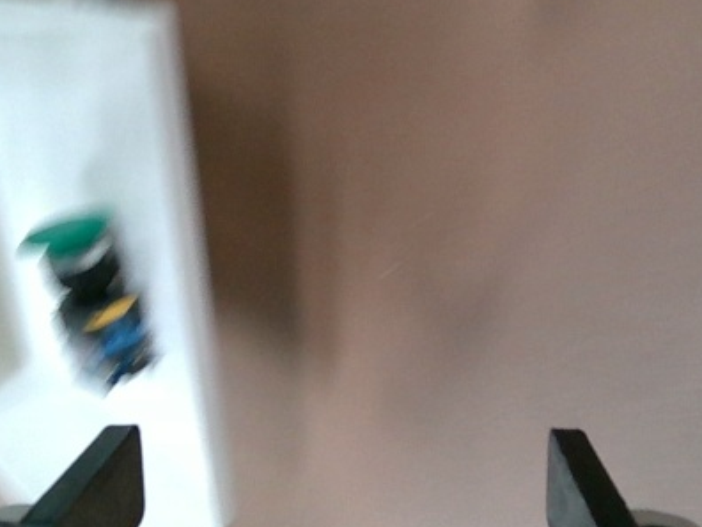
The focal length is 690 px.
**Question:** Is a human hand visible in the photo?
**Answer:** No.

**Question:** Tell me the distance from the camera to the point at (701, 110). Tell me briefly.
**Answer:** About 8.2 inches from the camera.

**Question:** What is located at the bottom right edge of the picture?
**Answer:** It is a dark, angular finger of the gripper.

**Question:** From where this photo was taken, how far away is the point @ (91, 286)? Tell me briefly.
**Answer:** It's roughly 13.9 inches from the lens.

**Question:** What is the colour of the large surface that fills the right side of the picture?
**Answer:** Pinkish brown.

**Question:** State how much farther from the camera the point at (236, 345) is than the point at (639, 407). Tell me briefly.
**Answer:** I'd say 7.0 inches.

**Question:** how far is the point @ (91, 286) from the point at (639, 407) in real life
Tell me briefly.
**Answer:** 10.3 inches

